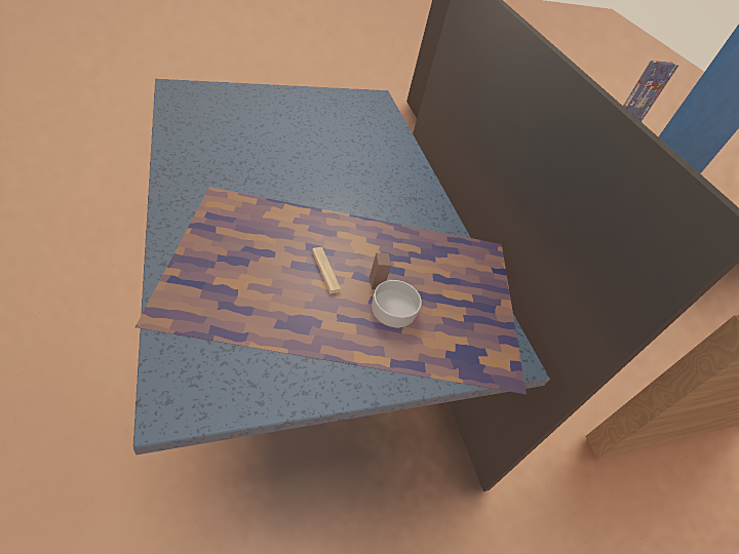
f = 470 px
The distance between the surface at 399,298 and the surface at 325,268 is 16.2 cm.
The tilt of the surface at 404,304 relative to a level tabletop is 0°.
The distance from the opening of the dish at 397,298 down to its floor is 2.7 cm.
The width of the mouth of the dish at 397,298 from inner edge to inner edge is 8.9 cm.
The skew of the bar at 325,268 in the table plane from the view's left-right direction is 68°.
